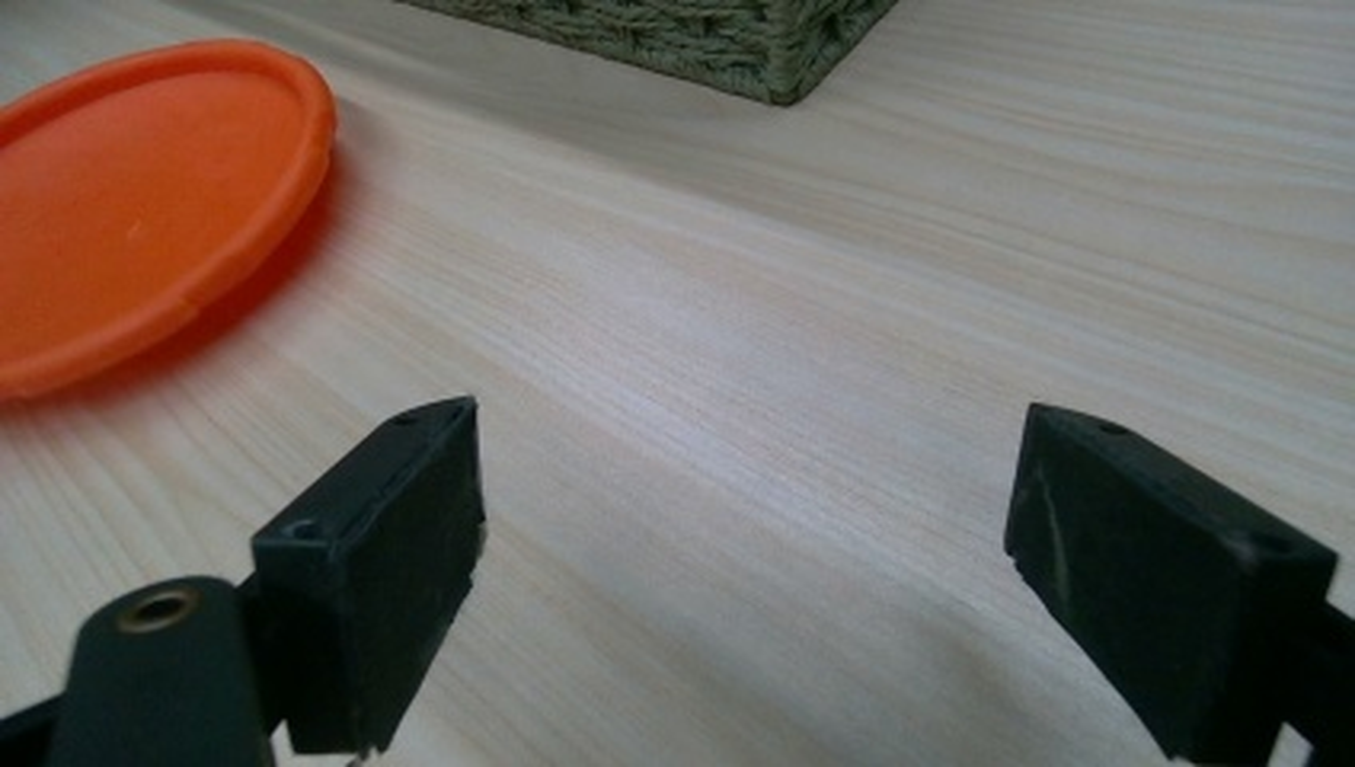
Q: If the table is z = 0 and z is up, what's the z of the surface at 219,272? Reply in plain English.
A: Its height is 0.018 m.
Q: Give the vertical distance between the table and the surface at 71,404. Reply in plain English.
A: It's 0.000 m up.
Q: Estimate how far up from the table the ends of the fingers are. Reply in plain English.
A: The drop is 0.032 m.
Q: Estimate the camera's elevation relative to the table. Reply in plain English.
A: It's 0.129 m up.
